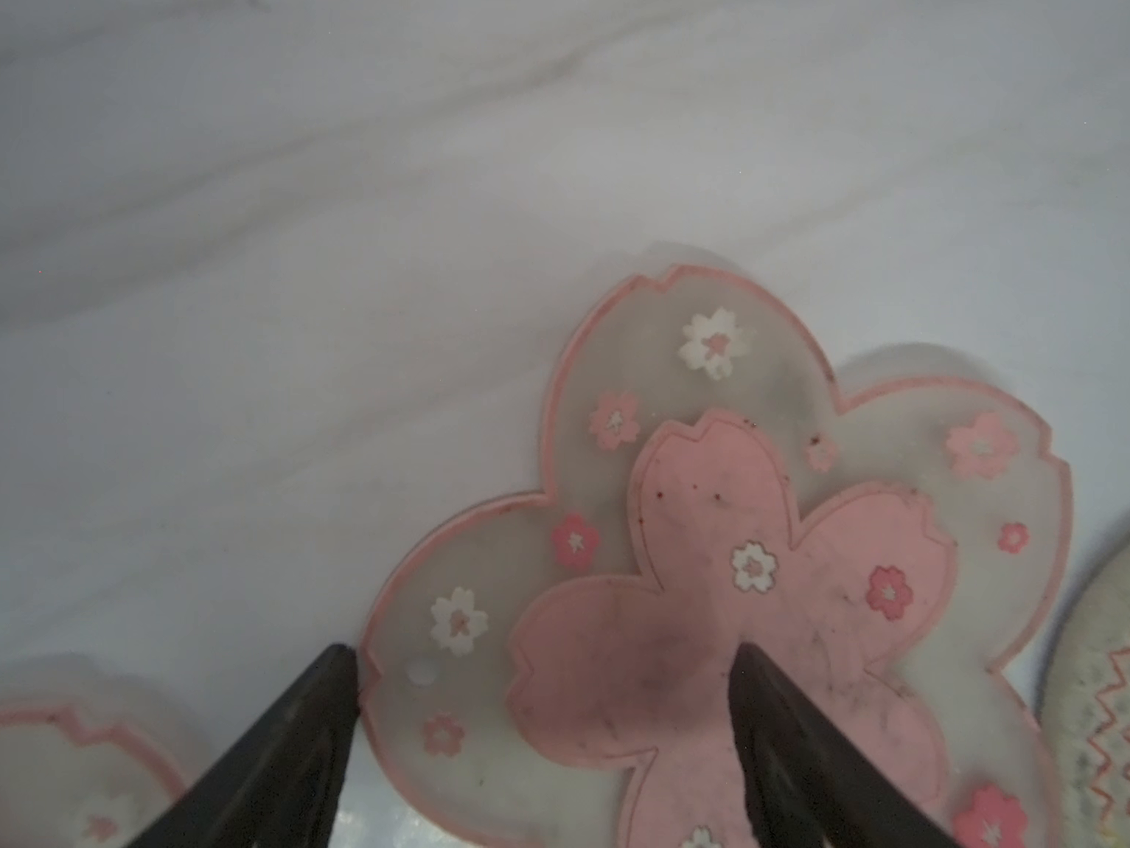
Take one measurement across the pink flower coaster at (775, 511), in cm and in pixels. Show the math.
True size ≈ 14.7 cm
Edge pixels: (408, 557), (1065, 557)
Size in pixels = 1065 − 408 = 657 px
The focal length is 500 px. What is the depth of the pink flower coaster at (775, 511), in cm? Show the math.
Depth = focal length × true size ÷ size in pixels = 500 × 14.7 ÷ 657 = 11.2 cm
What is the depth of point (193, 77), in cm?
9.7
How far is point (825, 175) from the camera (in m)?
0.112
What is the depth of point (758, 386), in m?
0.107
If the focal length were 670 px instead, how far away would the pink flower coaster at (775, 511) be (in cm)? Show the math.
Depth = focal length × true size ÷ size in pixels = 670 × 14.7 ÷ 657 = 15.0 cm
